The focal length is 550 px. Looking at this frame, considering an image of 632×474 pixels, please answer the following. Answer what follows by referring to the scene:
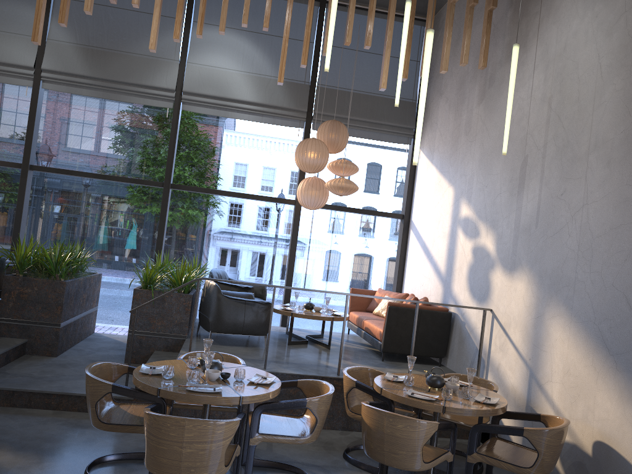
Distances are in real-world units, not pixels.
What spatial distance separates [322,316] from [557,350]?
3.10 meters

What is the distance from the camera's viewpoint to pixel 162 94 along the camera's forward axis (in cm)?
844

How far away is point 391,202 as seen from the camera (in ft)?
87.7

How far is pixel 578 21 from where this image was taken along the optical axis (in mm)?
4968

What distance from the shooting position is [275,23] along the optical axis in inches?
345

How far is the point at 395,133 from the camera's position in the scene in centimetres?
903

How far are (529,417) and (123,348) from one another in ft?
17.3

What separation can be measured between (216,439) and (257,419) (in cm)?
77

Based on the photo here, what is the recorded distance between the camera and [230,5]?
8.67m

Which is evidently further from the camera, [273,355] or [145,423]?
[273,355]

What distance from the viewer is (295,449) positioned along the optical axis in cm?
490

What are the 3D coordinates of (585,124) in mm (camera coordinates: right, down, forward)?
(2303, -957, 4678)

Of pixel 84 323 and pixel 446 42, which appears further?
pixel 84 323

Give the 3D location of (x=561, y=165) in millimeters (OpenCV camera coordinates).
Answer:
(2223, -651, 4959)

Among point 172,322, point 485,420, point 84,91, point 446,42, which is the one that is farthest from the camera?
point 84,91

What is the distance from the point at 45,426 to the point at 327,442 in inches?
98.8

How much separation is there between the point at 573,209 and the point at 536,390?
5.39 feet

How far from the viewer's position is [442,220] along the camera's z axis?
764 cm

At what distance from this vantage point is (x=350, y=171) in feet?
25.7

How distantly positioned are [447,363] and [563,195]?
2845mm

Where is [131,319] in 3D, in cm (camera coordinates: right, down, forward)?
(-222, 99, 661)

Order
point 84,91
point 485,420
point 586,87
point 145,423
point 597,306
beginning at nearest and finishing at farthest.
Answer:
point 145,423 < point 597,306 < point 586,87 < point 485,420 < point 84,91

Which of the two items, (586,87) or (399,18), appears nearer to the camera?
(586,87)
